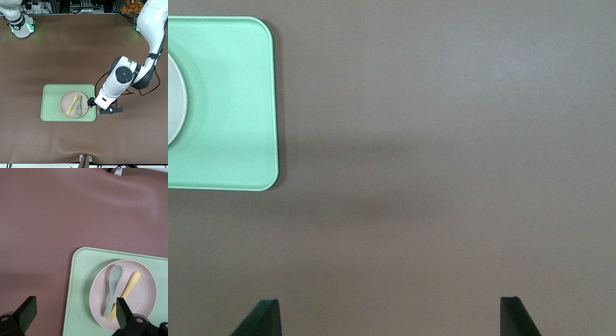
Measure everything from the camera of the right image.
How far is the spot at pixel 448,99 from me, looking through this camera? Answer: about 56 centimetres
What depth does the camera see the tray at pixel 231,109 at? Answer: about 60 centimetres
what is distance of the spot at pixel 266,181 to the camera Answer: about 61 centimetres
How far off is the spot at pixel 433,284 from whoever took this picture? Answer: about 62 centimetres
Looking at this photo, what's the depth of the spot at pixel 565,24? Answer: about 52 centimetres
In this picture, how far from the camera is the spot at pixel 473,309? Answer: about 62 centimetres
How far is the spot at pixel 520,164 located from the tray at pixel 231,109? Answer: about 46 centimetres
